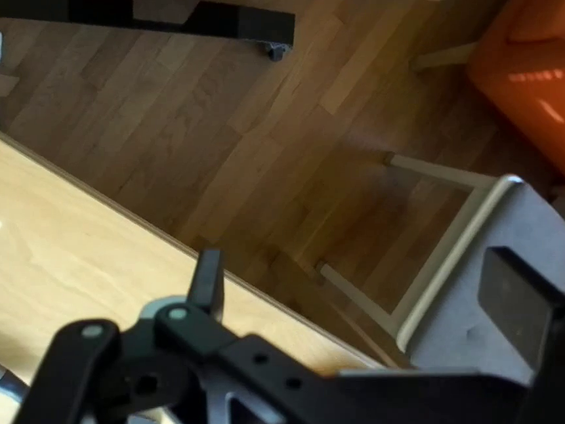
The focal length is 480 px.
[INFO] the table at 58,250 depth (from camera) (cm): 47
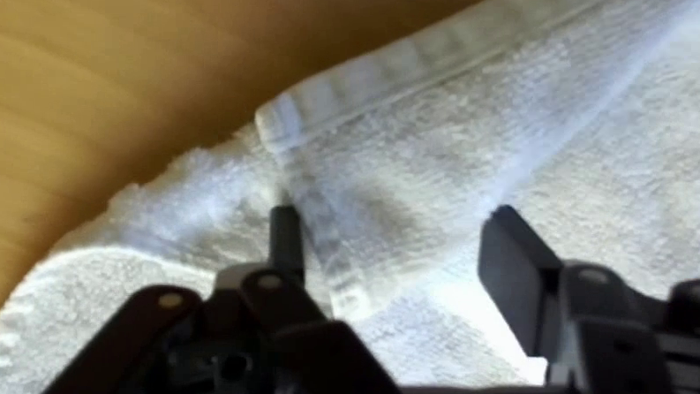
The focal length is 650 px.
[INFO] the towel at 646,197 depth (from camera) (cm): 20
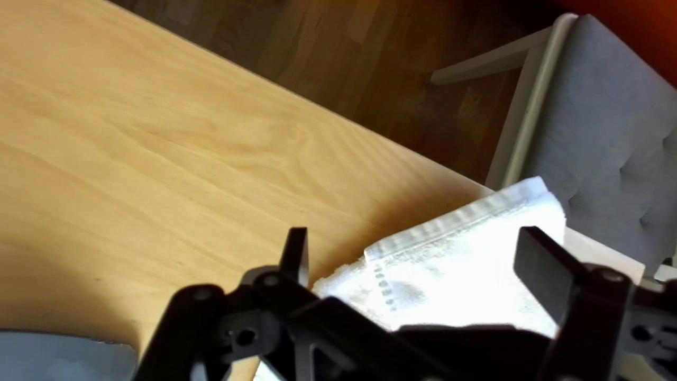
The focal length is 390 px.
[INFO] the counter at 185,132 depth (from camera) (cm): 23
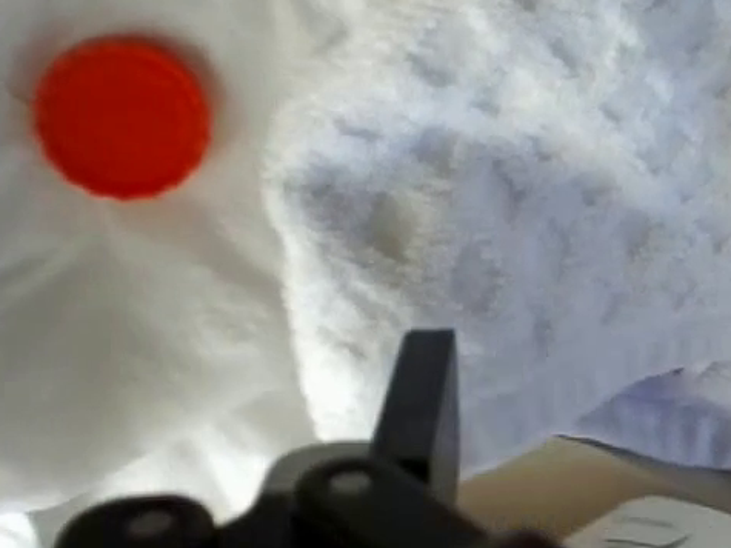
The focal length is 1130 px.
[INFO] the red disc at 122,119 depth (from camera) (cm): 24
